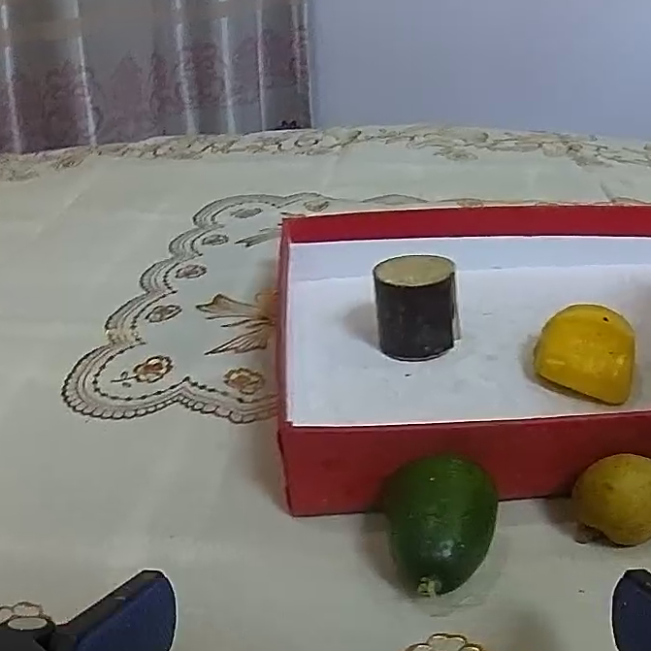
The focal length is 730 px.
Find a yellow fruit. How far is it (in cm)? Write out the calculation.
Pixel: (625, 497)
Edges: (602, 534), (649, 458)
Size in the image = √((649 − 602)² + (534 − 458)²) = 89 px
Real size ≈ 2.7 cm
Distance = focal length × real size / size in the image = 730 × 2.7 / 89 = 22.1 cm
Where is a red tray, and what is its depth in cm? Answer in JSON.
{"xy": [344, 462], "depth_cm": 21.2}
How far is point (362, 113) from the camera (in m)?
1.351
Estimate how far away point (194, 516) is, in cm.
22.3
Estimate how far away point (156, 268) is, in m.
0.393
